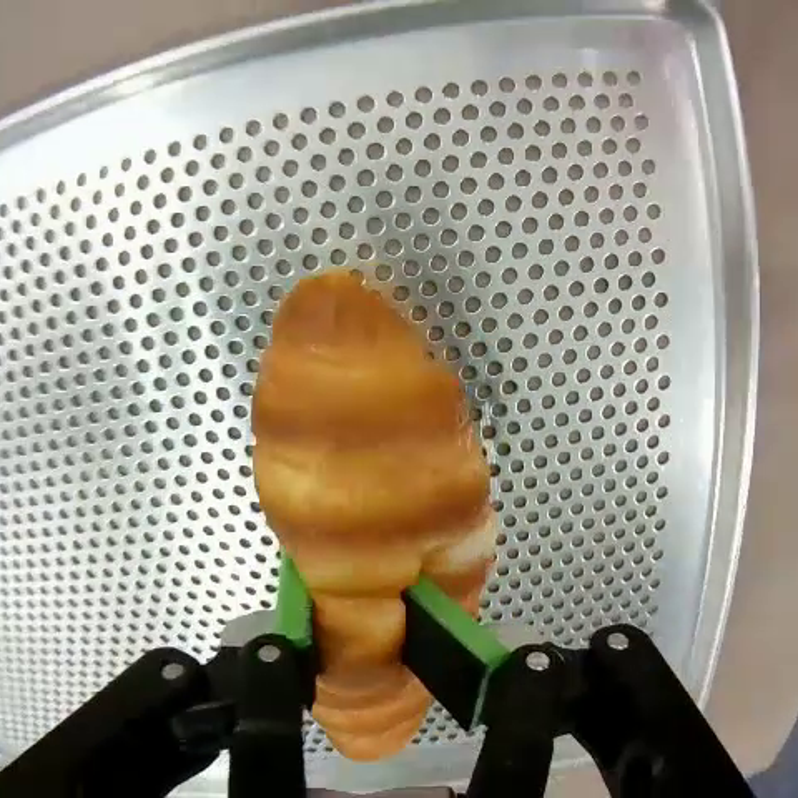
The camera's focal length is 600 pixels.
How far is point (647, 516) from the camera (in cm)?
20.0
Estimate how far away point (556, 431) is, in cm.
18.9
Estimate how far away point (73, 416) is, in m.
0.196
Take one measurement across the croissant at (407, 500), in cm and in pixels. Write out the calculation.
Actual size: about 4.7 cm
Edges: (276, 534), (487, 481)
Apparent size = sqrt((487 - 276)^2 + (534 - 481)^2) = 218 px
